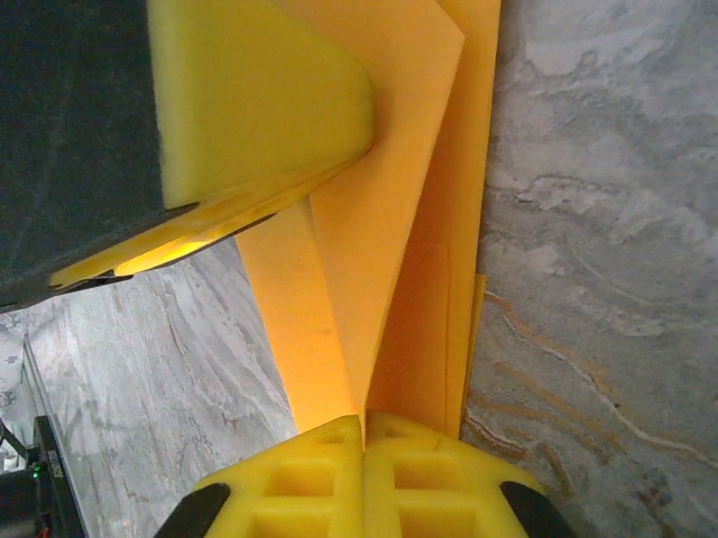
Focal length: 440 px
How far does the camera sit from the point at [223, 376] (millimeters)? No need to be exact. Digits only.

159

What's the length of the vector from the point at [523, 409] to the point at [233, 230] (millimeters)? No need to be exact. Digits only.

72

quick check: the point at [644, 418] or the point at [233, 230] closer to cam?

point at [644, 418]

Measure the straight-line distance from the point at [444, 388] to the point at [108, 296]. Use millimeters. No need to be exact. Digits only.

265

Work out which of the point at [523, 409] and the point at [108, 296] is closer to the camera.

point at [523, 409]

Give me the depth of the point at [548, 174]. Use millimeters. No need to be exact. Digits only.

73

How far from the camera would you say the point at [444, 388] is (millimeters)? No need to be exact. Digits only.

86

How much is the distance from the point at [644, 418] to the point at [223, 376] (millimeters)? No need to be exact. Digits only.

134

